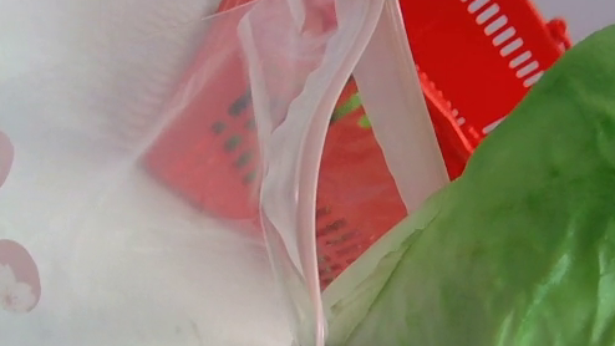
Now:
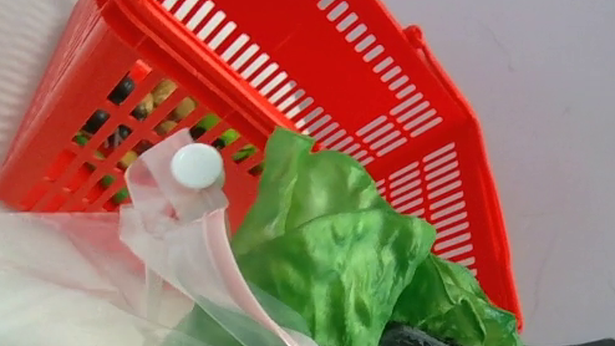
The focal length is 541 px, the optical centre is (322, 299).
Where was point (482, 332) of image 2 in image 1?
moved
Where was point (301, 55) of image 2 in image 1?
[436, 47]
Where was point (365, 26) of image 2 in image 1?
[506, 19]
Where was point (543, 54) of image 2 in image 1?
out of view
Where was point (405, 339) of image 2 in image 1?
moved
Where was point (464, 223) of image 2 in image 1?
hidden
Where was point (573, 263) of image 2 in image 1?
out of view
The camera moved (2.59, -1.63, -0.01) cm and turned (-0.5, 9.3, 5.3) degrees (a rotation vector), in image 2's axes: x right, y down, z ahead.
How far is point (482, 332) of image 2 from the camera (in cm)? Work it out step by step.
Match in image 1: it moved, so can't triangulate
Estimated depth ≈ 19.9 cm
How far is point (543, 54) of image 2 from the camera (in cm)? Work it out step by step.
Match in image 1: out of view, so can't triangulate
Estimated depth ≈ 69.4 cm
